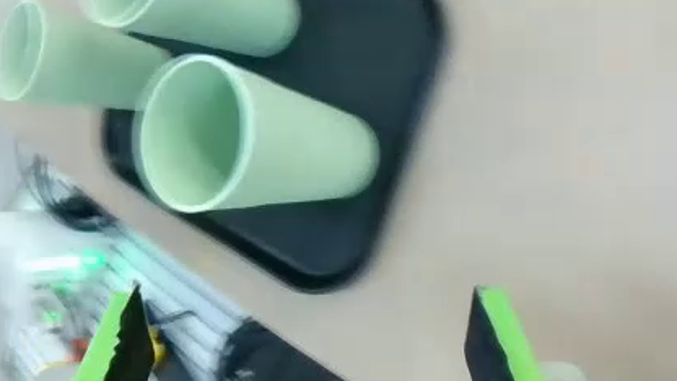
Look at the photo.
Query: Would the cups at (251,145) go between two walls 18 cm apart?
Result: yes
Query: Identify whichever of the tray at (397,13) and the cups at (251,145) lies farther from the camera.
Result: tray
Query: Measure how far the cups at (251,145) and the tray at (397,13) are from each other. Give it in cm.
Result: 19.6
